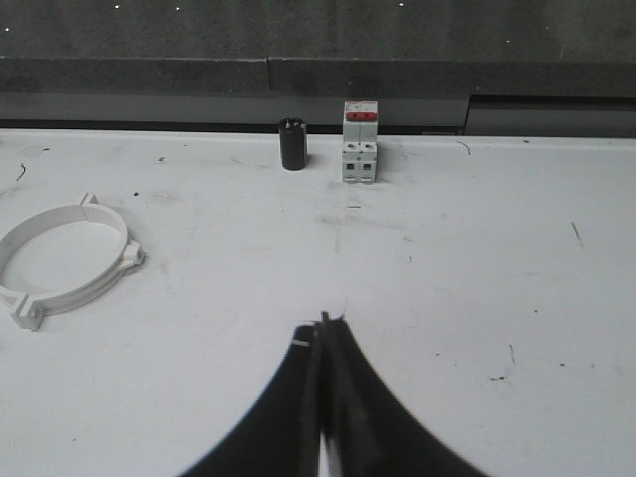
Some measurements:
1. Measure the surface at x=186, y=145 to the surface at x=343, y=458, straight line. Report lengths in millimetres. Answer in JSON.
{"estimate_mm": 558}
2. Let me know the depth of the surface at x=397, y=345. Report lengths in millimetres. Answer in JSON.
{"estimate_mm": 378}
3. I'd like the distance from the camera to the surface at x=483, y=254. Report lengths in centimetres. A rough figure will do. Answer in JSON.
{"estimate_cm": 44}
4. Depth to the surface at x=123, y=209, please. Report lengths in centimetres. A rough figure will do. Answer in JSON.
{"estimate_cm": 51}
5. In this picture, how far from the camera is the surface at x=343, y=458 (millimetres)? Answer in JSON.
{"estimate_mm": 68}
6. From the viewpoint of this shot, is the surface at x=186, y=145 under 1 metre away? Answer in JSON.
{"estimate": true}
